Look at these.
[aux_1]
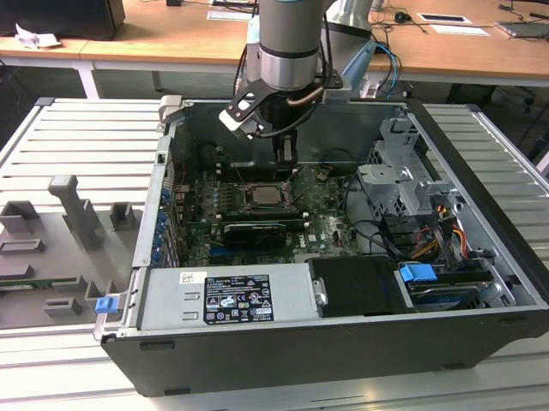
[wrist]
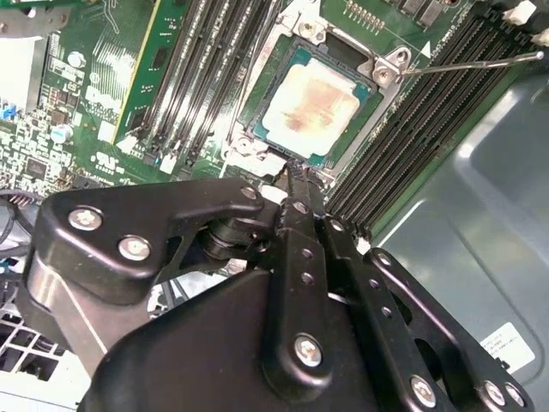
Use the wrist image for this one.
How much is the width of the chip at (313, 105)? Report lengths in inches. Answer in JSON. {"estimate_in": 1.7}
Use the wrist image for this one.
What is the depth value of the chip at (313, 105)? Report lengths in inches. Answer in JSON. {"estimate_in": 7.2}
